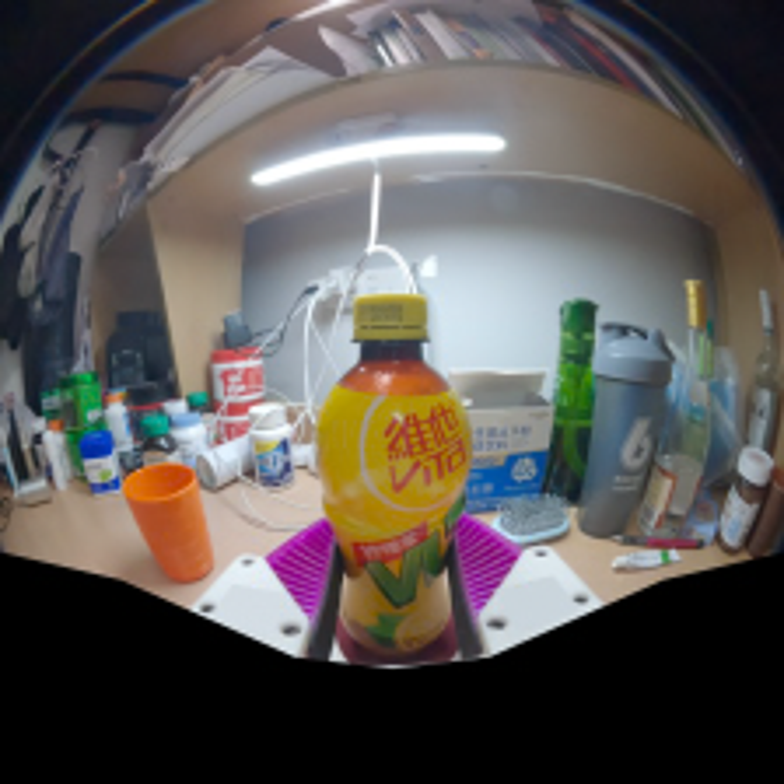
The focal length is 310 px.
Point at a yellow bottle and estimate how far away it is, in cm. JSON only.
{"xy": [393, 435], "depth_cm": 8.3}
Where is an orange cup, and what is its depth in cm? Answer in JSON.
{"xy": [166, 498], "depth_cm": 16.4}
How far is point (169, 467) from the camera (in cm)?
21.5
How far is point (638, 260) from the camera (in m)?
0.381
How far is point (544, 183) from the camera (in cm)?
41.2
